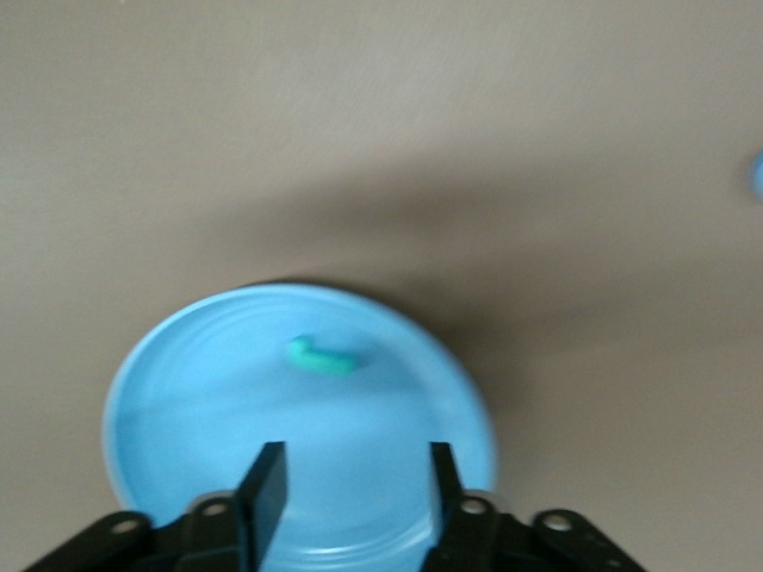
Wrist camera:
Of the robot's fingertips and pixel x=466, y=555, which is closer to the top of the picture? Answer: the robot's fingertips
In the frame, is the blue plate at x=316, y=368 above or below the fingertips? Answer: above
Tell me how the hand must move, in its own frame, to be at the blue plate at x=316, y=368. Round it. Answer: left by 0.02 meters, up by 0.02 meters and forward by 0.07 meters
